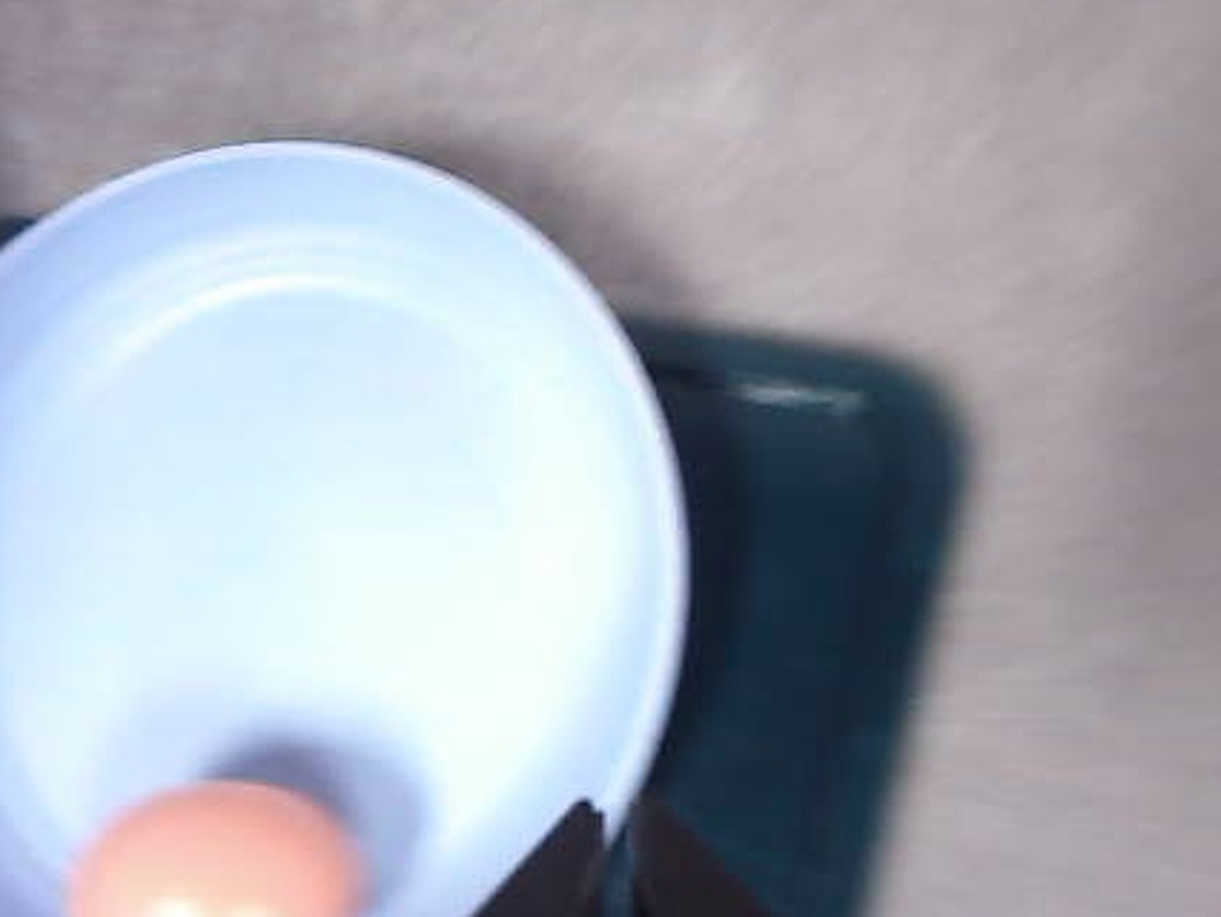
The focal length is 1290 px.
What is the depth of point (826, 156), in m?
0.30
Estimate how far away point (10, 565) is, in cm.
31.3
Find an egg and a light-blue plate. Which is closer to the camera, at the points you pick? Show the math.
Egg: pixel (219, 889), depth ≈ 25.5 cm
Light-blue plate: pixel (101, 416), depth ≈ 31.5 cm
Comparison: 25.5 < 31.5
Closer: egg
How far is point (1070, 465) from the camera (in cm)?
27.9
